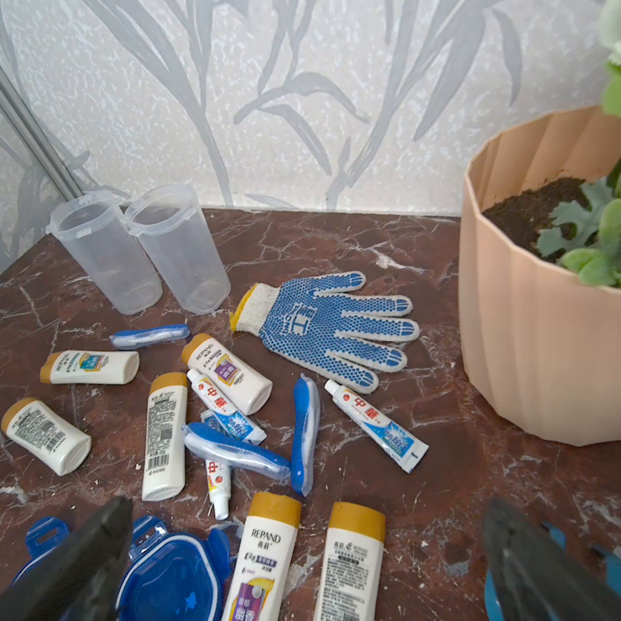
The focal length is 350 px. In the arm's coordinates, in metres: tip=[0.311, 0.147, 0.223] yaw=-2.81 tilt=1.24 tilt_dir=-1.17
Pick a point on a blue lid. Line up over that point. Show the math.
Blue lid: at (179, 570)
Where the gripper would land: (362, 608)
Gap right in the picture ≈ -0.147 m
Gap up in the picture ≈ 0.026 m
Picture right, in the arm's axes = (cos(yaw), sin(yaw)) = (cos(-2.81), sin(-2.81)) = (-0.946, -0.326)
Picture up, in the arm's axes = (-sin(yaw), cos(yaw)) = (0.326, -0.946)
Move = gap right * picture right + gap up * picture up = -0.147 * (-0.946, -0.326) + 0.026 * (0.326, -0.946) = (0.148, 0.023) m
Goal = tip + move = (0.311, 0.147) + (0.148, 0.023) = (0.459, 0.170) m
Distance to move = sqrt(0.148^2 + 0.023^2) = 0.150 m
Lined up before moving (within 0.02 m)? 0.150 >= 0.02, so no
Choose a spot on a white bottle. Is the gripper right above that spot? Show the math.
White bottle: at (355, 535)
Where the gripper would land: (362, 608)
Gap right in the picture ≈ -0.002 m
Gap up in the picture ≈ 0.039 m
Picture right, in the arm's axes = (cos(yaw), sin(yaw)) = (cos(-2.81), sin(-2.81)) = (-0.946, -0.326)
Picture up, in the arm's axes = (-sin(yaw), cos(yaw)) = (0.326, -0.946)
Move = gap right * picture right + gap up * picture up = -0.002 * (-0.946, -0.326) + 0.039 * (0.326, -0.946) = (0.015, -0.036) m
Goal = tip + move = (0.311, 0.147) + (0.015, -0.036) = (0.326, 0.111) m
Distance to move = sqrt(0.015^2 + (-0.036)^2) = 0.039 m
Lined up (within 0.02 m)? 0.039 >= 0.02, so no
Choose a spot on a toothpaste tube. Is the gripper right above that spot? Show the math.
Toothpaste tube: at (403, 447)
Where the gripper would land: (362, 608)
Gap right in the picture ≈ 0.046 m
Gap up in the picture ≈ 0.105 m
Picture right, in the arm's axes = (cos(yaw), sin(yaw)) = (cos(-2.81), sin(-2.81)) = (-0.946, -0.326)
Picture up, in the arm's axes = (-sin(yaw), cos(yaw)) = (0.326, -0.946)
Move = gap right * picture right + gap up * picture up = 0.046 * (-0.946, -0.326) + 0.105 * (0.326, -0.946) = (-0.009, -0.114) m
Goal = tip + move = (0.311, 0.147) + (-0.009, -0.114) = (0.302, 0.033) m
Distance to move = sqrt((-0.009)^2 + (-0.114)^2) = 0.114 m
Lined up (within 0.02 m)? 0.114 >= 0.02, so no
